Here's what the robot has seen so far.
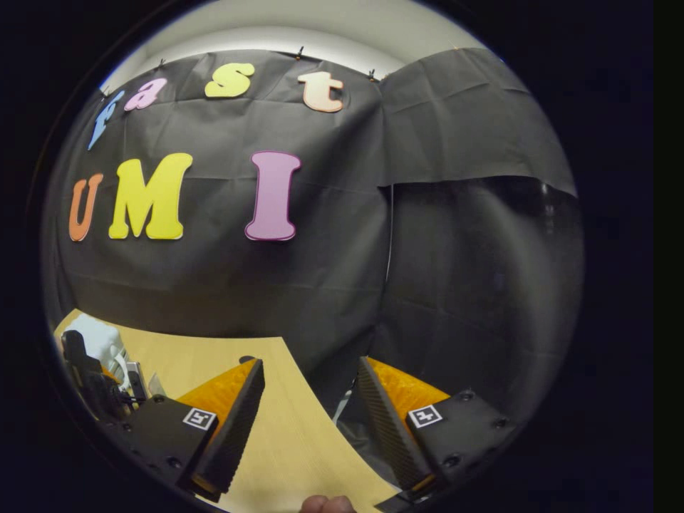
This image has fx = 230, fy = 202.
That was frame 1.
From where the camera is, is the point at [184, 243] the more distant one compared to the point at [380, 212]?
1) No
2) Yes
1)

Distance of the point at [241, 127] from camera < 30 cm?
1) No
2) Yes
1)

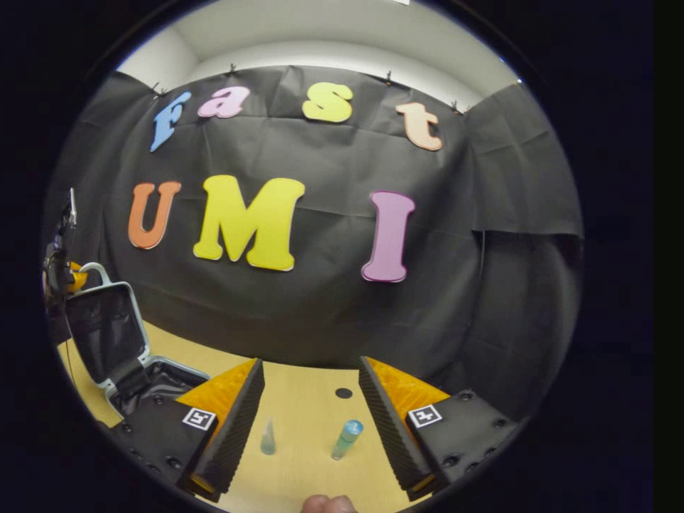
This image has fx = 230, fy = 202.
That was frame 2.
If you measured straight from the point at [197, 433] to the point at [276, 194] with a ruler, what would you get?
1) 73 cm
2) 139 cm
1)

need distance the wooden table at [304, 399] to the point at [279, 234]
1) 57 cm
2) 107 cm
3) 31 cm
1)

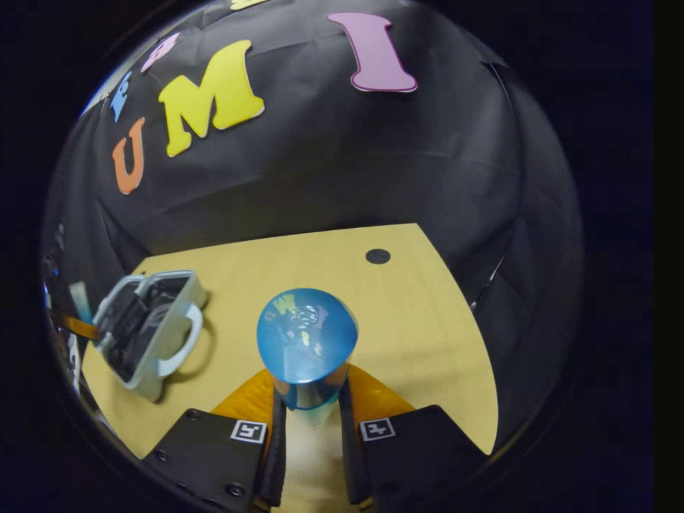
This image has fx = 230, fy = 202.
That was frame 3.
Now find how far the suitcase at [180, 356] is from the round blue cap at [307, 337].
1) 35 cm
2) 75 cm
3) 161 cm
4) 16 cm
1)

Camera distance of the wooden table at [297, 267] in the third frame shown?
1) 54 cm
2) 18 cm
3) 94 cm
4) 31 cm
1)

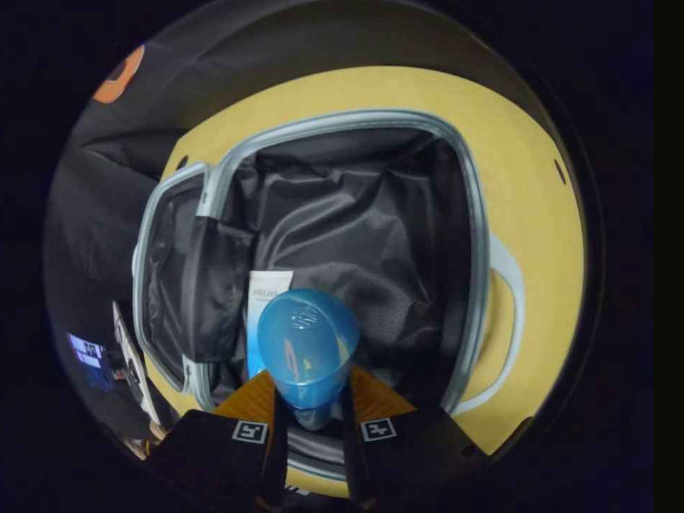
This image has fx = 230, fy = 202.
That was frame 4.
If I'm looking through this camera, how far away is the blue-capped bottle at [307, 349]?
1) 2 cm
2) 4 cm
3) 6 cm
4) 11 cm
3)

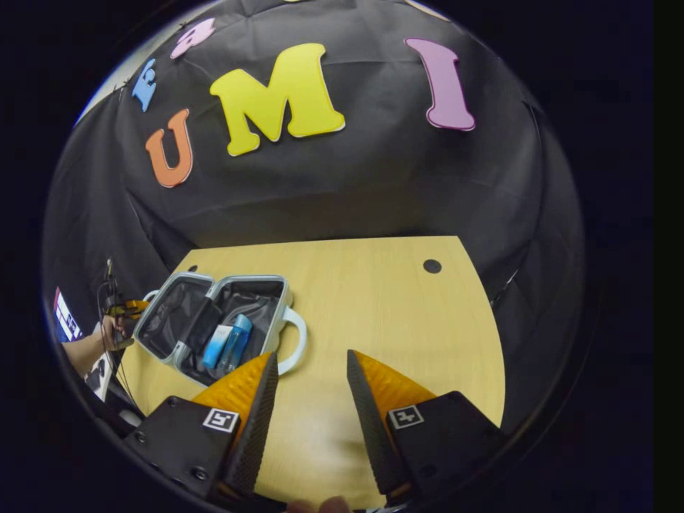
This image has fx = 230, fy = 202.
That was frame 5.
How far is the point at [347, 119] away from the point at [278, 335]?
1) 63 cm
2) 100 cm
1)

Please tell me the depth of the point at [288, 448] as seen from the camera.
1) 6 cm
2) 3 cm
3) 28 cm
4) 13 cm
3)

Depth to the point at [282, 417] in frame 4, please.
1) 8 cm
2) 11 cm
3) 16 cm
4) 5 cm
1)

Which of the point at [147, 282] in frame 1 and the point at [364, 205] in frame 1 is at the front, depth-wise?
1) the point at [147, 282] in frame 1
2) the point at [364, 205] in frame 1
1)

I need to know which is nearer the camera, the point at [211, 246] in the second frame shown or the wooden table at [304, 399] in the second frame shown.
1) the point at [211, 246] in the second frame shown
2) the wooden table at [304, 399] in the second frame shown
2)

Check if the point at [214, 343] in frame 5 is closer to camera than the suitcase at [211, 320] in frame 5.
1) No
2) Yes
2)

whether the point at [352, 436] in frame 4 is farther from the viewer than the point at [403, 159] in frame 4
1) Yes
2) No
2)

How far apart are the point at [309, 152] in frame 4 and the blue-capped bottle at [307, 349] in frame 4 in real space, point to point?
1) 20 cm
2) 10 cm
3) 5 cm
1)

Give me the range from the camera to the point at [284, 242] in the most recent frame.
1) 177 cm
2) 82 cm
2)

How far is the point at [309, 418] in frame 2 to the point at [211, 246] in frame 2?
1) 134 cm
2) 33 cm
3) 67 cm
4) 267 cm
3)

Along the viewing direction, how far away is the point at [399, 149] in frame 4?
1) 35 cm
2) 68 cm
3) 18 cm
3)

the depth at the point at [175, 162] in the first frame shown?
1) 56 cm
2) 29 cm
1)

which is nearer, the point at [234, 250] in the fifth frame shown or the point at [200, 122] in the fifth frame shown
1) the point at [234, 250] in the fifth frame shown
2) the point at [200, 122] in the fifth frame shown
2)

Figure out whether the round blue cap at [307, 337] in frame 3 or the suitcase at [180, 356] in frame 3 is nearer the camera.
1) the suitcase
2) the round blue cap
2)

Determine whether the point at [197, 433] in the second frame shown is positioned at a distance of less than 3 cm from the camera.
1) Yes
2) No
2)

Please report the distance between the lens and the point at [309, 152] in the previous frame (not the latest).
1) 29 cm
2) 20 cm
2)

